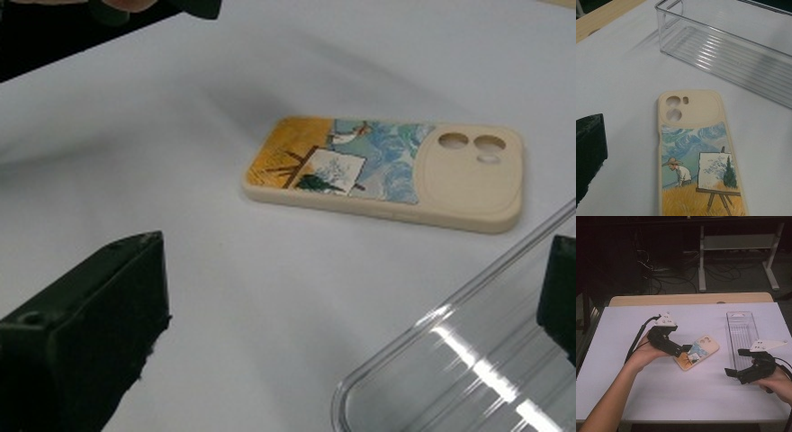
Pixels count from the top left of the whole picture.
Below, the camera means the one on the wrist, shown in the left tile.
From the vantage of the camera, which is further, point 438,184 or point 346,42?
point 346,42

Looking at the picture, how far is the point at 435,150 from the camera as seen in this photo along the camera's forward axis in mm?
235

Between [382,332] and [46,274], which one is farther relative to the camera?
[46,274]

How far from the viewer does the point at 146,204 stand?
0.286 meters

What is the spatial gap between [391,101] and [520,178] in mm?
125

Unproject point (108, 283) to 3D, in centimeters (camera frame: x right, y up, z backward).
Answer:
(-3.2, -1.2, -7.2)

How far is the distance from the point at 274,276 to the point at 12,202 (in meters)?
0.246

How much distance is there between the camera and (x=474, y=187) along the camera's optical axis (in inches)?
8.26

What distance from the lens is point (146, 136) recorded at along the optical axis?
34.9cm

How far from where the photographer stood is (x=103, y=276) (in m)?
0.073

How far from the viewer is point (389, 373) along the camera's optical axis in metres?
0.169

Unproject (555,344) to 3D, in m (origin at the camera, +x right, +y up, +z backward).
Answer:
(0.114, -0.055, -0.158)

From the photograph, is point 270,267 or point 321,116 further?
point 321,116

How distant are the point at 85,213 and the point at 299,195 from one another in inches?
6.53

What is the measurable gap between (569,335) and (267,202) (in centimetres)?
20.0

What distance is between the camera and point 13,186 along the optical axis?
34.4 cm

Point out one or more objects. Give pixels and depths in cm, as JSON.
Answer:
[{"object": "case", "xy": [391, 170], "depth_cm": 23.3}]

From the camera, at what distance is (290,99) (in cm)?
33.3
